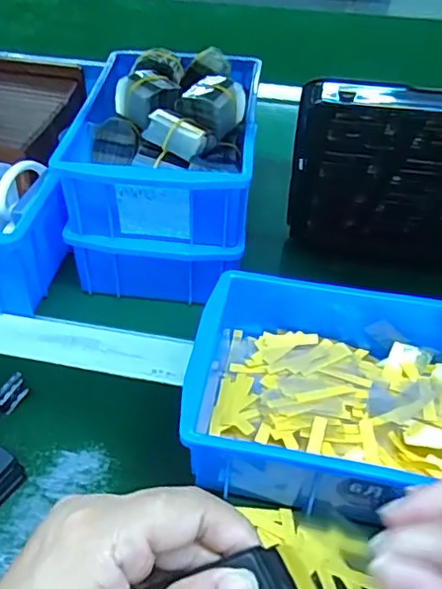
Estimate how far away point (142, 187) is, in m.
0.417
